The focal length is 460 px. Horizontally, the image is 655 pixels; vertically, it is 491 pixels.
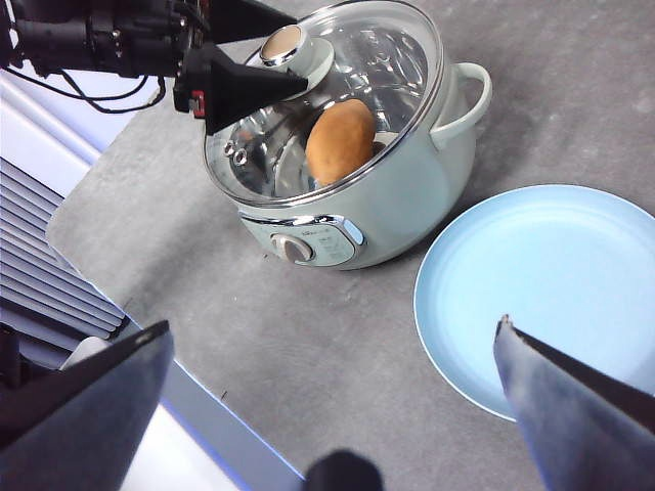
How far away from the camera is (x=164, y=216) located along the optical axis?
2.178 ft

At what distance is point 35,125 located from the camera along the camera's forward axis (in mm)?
1310

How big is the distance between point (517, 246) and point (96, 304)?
1554 mm

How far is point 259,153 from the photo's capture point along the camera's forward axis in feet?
1.569

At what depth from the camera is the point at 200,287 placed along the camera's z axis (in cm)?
56.1

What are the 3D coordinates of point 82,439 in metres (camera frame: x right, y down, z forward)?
(-0.049, 0.038, 0.090)

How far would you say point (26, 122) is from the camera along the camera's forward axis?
4.250 feet

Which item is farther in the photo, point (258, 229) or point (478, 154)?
point (478, 154)

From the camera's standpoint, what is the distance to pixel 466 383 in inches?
14.30

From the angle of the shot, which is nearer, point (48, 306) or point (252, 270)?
point (252, 270)

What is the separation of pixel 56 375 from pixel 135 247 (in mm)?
608

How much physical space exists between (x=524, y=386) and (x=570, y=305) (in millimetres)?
285

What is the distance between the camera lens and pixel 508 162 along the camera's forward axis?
1.507ft

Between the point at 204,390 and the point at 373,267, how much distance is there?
21.9cm

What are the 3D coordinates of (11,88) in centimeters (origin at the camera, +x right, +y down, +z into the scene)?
(-87.3, -42.0, 124.2)

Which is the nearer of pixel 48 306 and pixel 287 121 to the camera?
pixel 287 121

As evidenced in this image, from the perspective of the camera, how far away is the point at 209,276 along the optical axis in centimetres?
56.3
